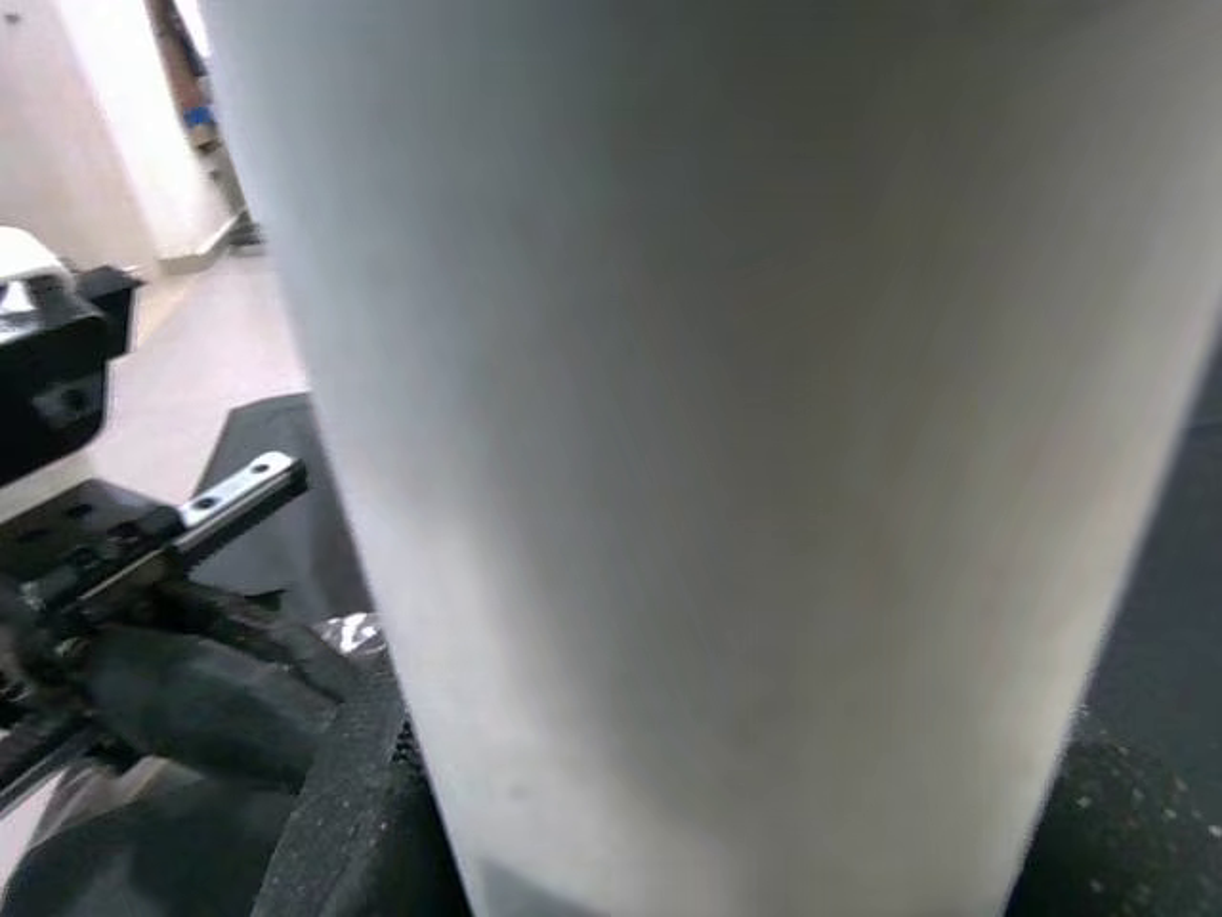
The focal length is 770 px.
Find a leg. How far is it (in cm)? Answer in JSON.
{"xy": [726, 440], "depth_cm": 4.4}
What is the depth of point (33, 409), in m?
0.15
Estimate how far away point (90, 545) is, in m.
0.15
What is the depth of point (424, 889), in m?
0.06
